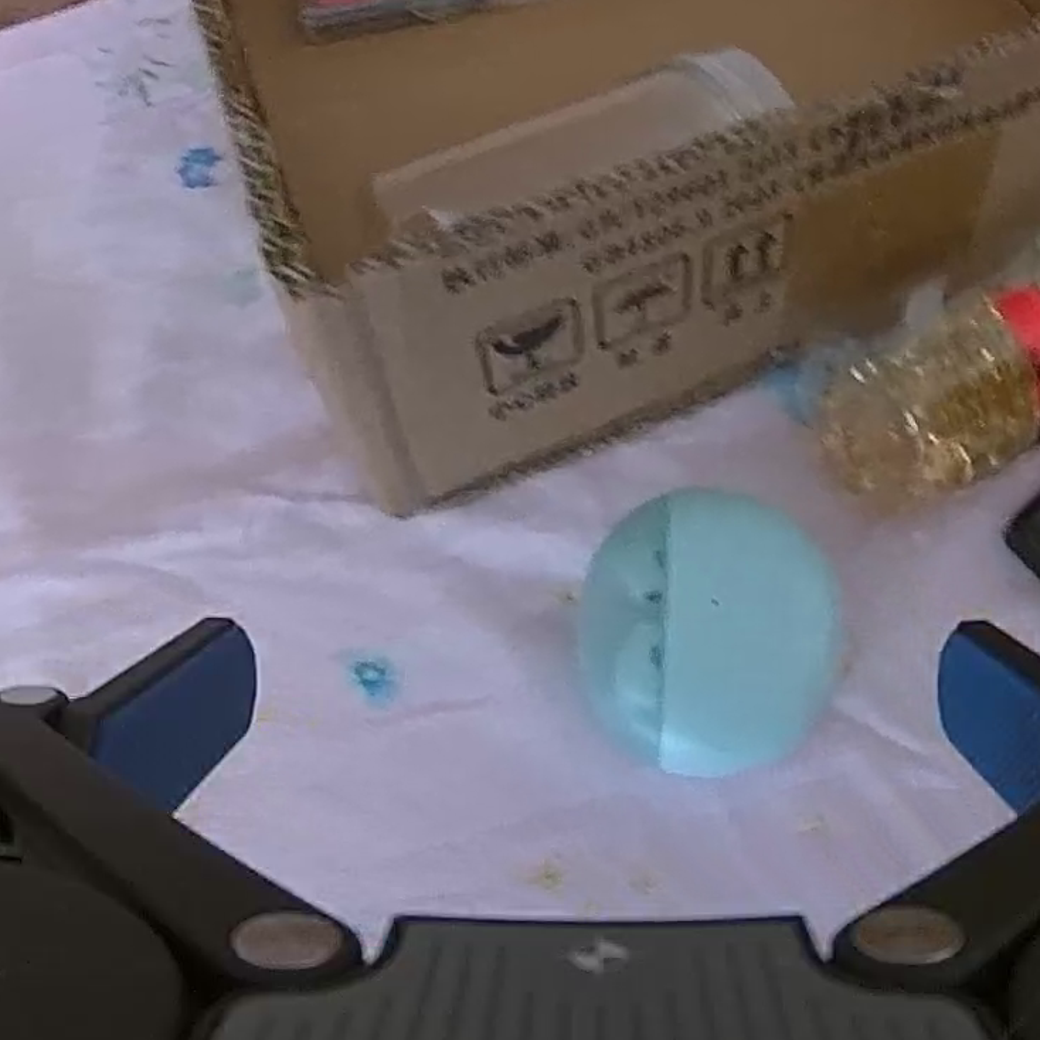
Operator: Should the camera pan left to bring the open cardboard box at (753, 308) to the centre of the shot?
Robot: no
Operator: Splitting the photo down the middle, which half would be wrong to throw away if the light-blue egg-shaped case at (710, 634) is needed, right or left?
Robot: right
Operator: Would cropping away the left half of the photo leave the light-blue egg-shaped case at (710, 634) in it?
Robot: yes
